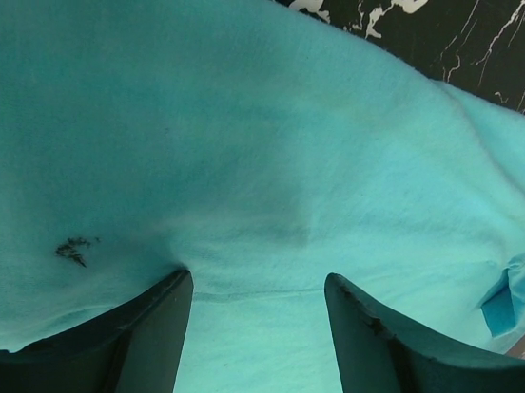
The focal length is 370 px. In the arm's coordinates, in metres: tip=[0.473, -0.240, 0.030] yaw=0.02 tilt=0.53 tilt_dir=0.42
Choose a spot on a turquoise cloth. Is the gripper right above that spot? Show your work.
Turquoise cloth: pixel (237, 141)
Spot straight below the gripper: (245, 264)
Gap right in the picture ≈ -0.001 m
Gap up in the picture ≈ 0.054 m
Picture right, in the arm's axes = (cos(yaw), sin(yaw)) = (cos(0.02), sin(0.02)) = (1.000, 0.020)
Picture up, in the arm's axes = (-sin(yaw), cos(yaw)) = (-0.020, 1.000)
Move = gap right × picture right + gap up × picture up = -0.001 × (1.000, 0.020) + 0.054 × (-0.020, 1.000) = (-0.002, 0.054) m
Goal = tip + move = (0.473, -0.240) + (-0.002, 0.054) = (0.471, -0.186) m
Distance to move = √((-0.002)² + 0.054²) = 0.054 m
Lined up (within 0.02 m)? 0.054 ≥ 0.02, so no
